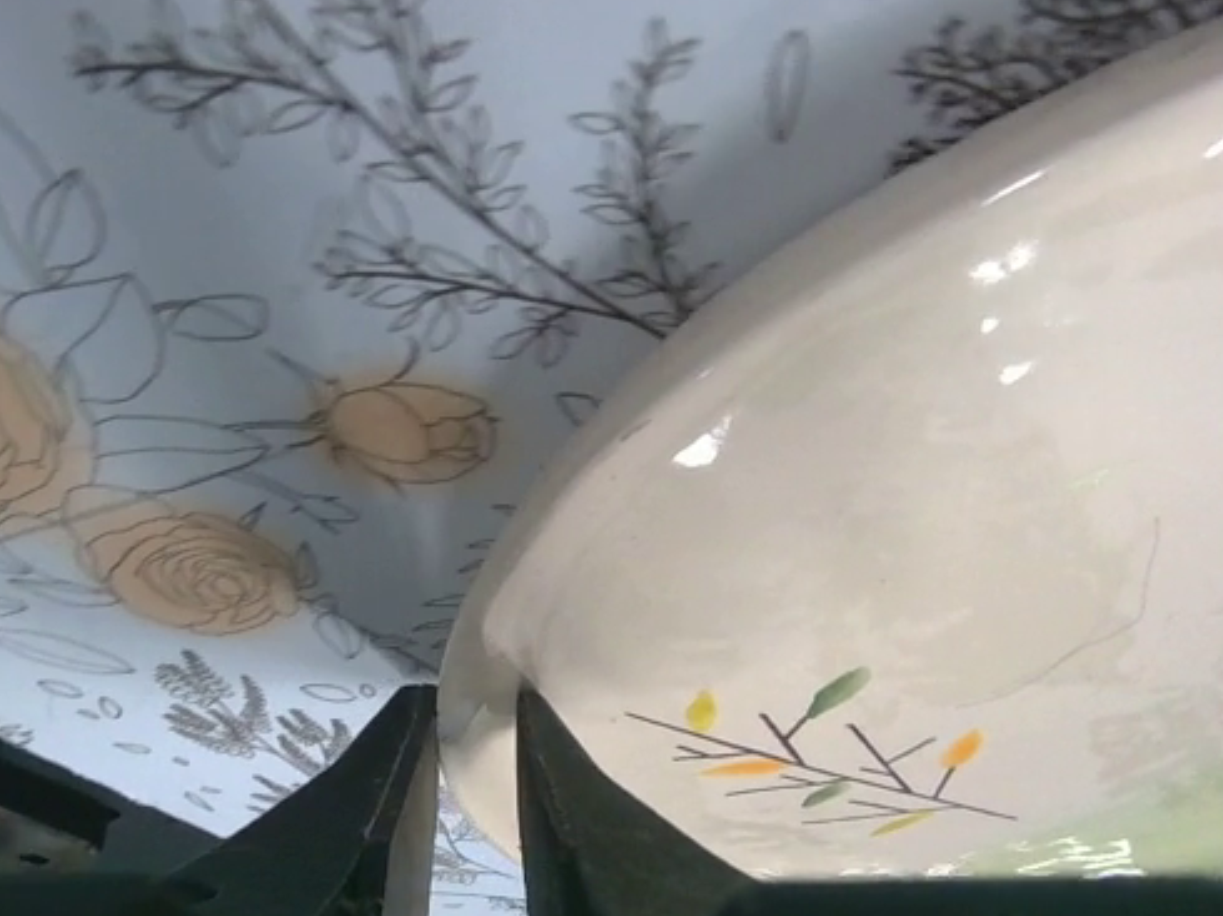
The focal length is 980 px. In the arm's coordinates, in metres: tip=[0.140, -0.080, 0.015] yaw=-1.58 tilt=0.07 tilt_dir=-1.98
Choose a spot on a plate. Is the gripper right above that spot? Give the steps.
Plate: at (907, 580)
Going straight down, the gripper lands at: (469, 686)
Gap right in the image: about 0.062 m
Gap up in the image: about 0.021 m
Image right, in the arm's axes = (cos(yaw), sin(yaw)) = (cos(-1.58), sin(-1.58)) = (-0.009, -1.000)
Image up, in the arm's axes = (-sin(yaw), cos(yaw)) = (1.000, -0.009)
Move = gap right * image right + gap up * image up = 0.062 * (-0.009, -1.000) + 0.021 * (1.000, -0.009) = (0.020, -0.062) m
Goal = tip + move = (0.140, -0.080) + (0.020, -0.062) = (0.160, -0.142) m
Length of the move = sqrt(0.020^2 + (-0.062)^2) = 0.065 m
Lined up (within 0.02 m)? 0.065 >= 0.02, so no
